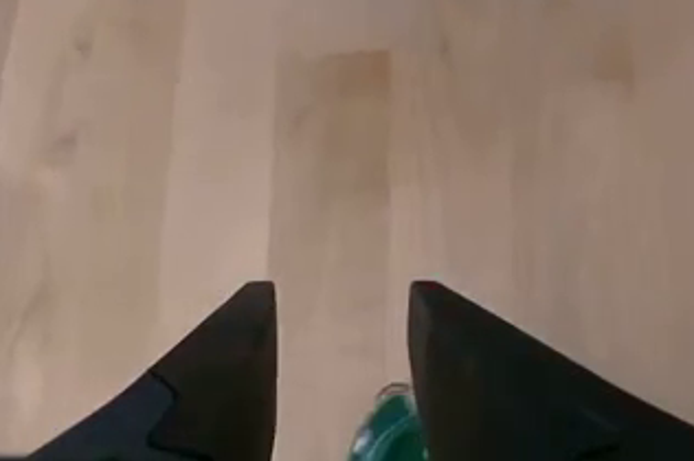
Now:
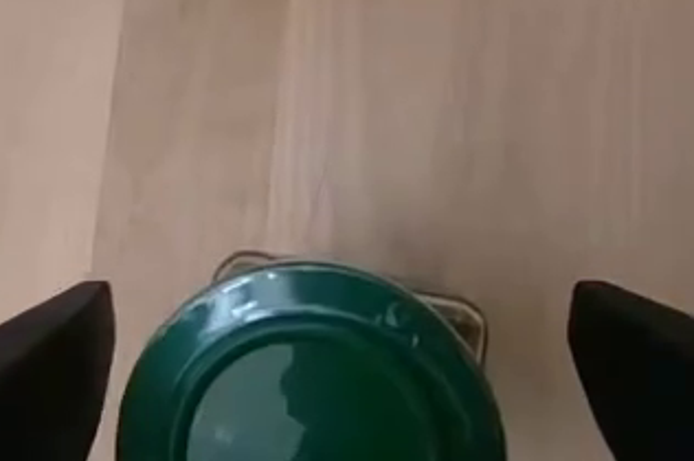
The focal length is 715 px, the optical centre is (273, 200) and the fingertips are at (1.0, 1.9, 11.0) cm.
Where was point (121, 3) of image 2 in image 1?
[268, 220]
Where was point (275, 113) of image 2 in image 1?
[388, 289]
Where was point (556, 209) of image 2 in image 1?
[603, 344]
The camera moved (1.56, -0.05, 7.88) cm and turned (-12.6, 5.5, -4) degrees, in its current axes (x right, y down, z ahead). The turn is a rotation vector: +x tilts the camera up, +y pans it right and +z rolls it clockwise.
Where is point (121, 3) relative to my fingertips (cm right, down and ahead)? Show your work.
In image 1: (268, 220)
Lens distortion: small
Corrected for the turn = (268, 220) rotated by (12.6, -5.5, 4) degrees = (202, 58)
Parallax in x = 202 - 121 = 81 px
Pixels from centre = 202 - 273 = -71 px
Depth = (focal length * move right - pixels from centre * move ahead) / parallax = (715 * 1.56 - (-71) * 7.88) / 81 = (1115.4 - (-559.48)) / 81 = 1674.88 / 81 = 20.7 cm
Right of the camera = (x - centre x) * depth / focal length = (121 - 273) * 20.7 / 715 = -4.4 cm
Down from the camera = (y - centre y) * depth / focal length = (3 - 200) * 20.7 / 715 = -5.7 cm
Offset = (right, down, depth) - fingertips = (-4.4, -5.7, 20.7) - (1.0, 1.9, 11.0) = (-5.4, -7.6, 9.7) cm
If I closed now, would that point be between the fingertips? no
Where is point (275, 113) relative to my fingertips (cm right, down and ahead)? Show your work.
In image 1: (388, 289)
Lens distortion: small
Corrected for the turn = (388, 289) rotated by (12.6, -5.5, 4) degrees = (317, 136)
Parallax in x = 317 - 275 = 42 px
Pixels from centre = 317 - 273 = 44 px
Depth = (focal length * move right - pixels from centre * move ahead) / parallax = (715 * 1.56 - 44 * 7.88) / 42 = (1115.4 - 346.72) / 42 = 768.68 / 42 = 18.3 cm
Right of the camera = (x - centre x) * depth / focal length = (275 - 273) * 18.3 / 715 = 0.1 cm
Down from the camera = (y - centre y) * depth / focal length = (113 - 200) * 18.3 / 715 = -2.2 cm
Offset = (right, down, depth) - fingertips = (0.1, -2.2, 18.3) - (1.0, 1.9, 11.0) = (-0.9, -4.1, 7.3) cm
If I closed now, would that point be between the fingertips? no
